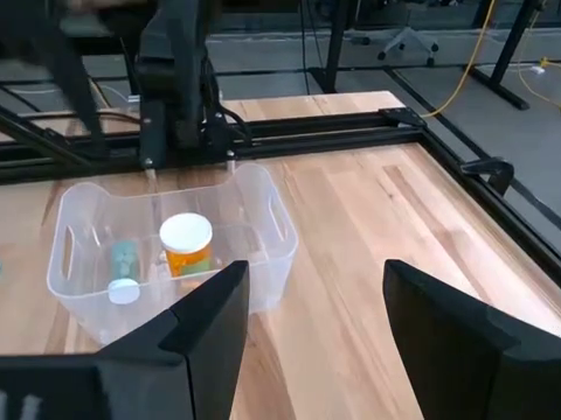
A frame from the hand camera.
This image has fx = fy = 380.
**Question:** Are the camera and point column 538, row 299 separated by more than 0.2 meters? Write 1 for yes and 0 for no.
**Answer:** 1

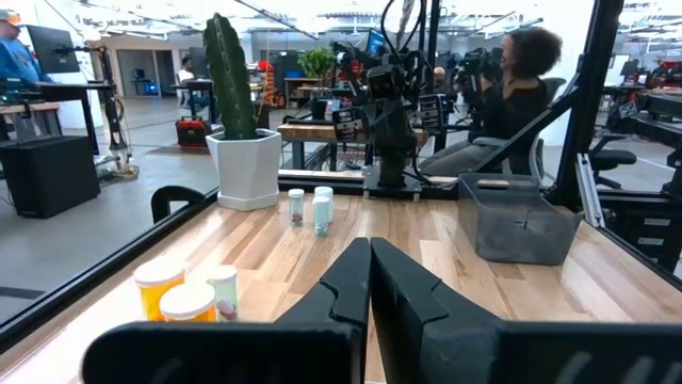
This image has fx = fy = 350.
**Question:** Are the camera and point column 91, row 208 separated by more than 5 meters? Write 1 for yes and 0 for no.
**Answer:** 0

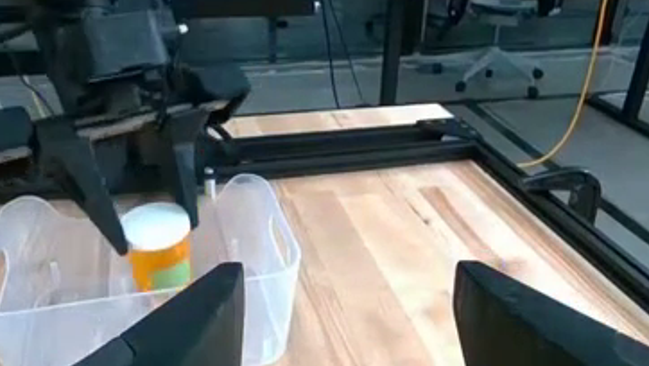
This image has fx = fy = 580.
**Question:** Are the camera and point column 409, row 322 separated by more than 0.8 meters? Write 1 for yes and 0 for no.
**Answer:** 0

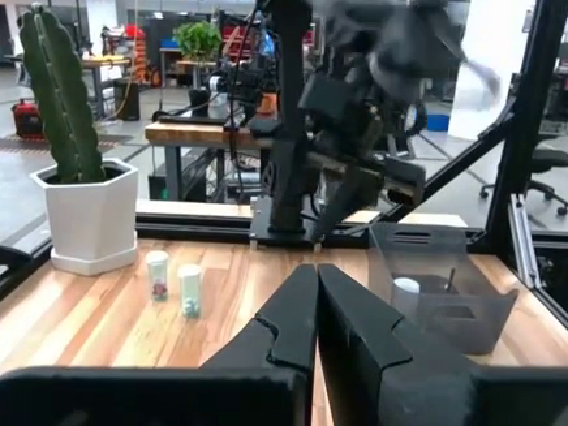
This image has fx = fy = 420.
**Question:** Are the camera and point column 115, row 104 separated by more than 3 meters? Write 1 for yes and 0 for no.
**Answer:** 1

